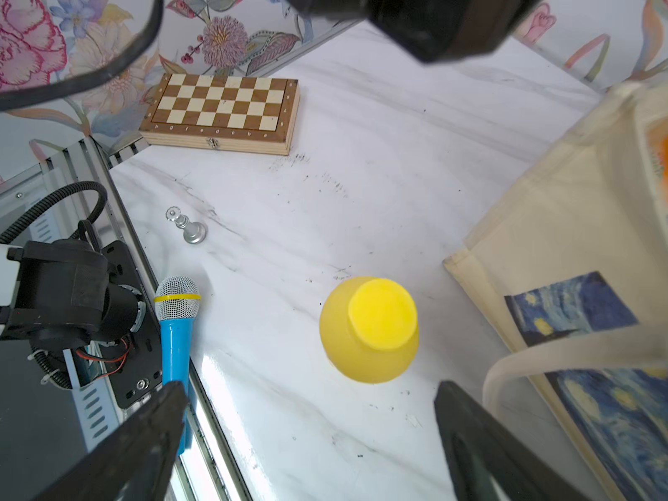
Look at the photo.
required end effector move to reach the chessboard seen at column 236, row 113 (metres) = left by 0.118, up by 0.057, forward by 0.414
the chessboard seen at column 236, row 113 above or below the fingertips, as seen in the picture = above
